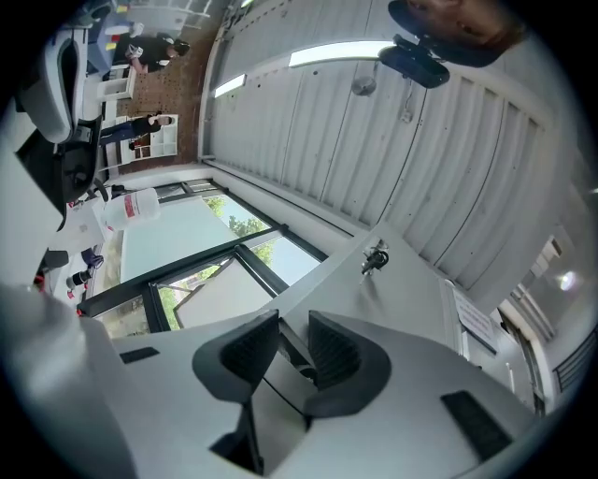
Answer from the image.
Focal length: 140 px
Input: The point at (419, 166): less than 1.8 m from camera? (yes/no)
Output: yes
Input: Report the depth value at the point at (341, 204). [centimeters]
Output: around 153.9 cm
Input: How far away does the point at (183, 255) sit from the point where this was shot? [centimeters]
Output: around 112.9 cm
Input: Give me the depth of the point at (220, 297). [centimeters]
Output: around 103.7 cm
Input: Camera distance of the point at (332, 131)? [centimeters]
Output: around 127.6 cm
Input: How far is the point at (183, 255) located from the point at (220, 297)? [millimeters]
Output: around 552 mm
